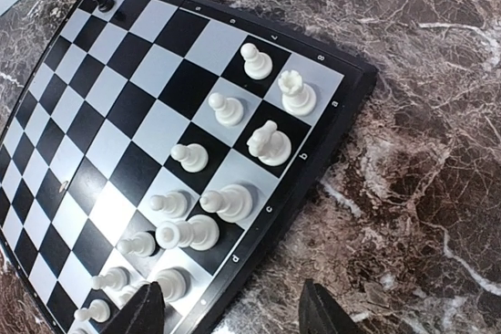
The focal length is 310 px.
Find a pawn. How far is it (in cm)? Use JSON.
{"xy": [258, 62], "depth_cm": 16.4}
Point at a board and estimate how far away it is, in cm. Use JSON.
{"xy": [122, 81], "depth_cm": 21.3}
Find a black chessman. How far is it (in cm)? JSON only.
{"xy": [106, 3], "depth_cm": 23.7}
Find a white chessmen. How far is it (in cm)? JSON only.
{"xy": [270, 144], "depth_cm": 14.4}
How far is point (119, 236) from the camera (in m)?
0.184
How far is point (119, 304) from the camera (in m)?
0.171
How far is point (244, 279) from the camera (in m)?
0.155
